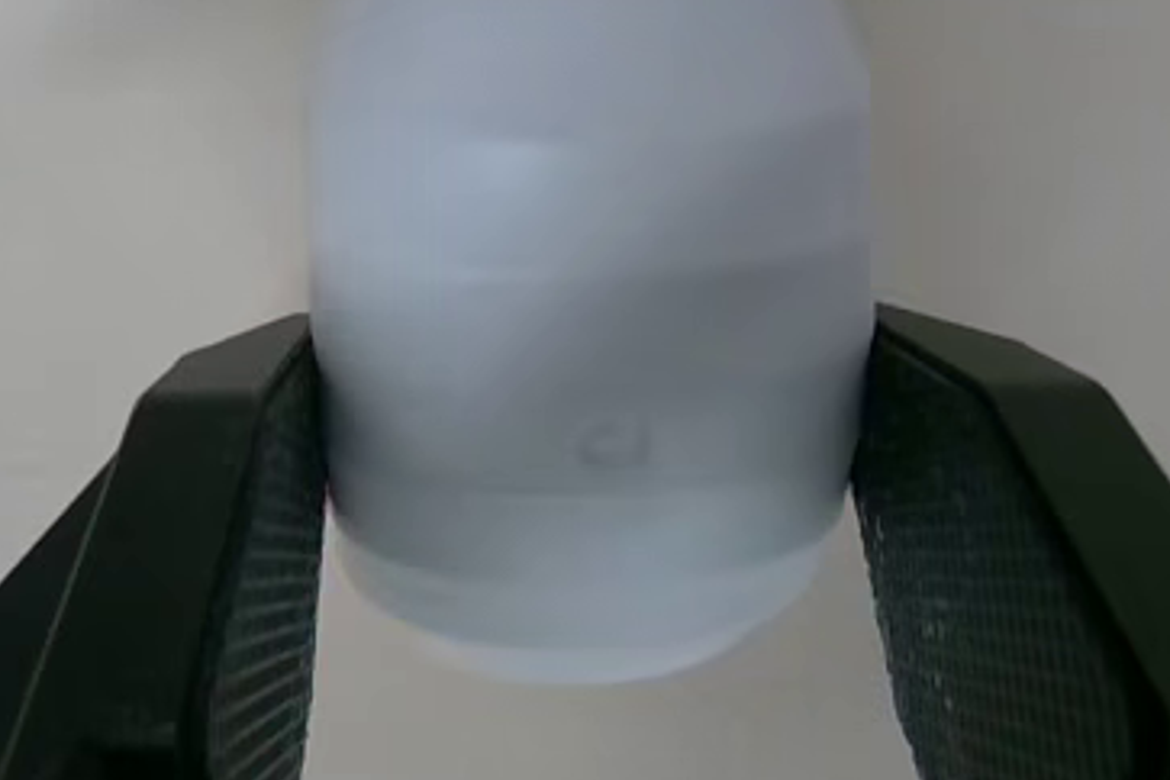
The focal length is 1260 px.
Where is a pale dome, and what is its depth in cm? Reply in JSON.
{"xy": [588, 191], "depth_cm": 7.7}
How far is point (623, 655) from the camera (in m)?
0.087
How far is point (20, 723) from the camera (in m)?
0.060
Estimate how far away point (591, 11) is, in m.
0.078
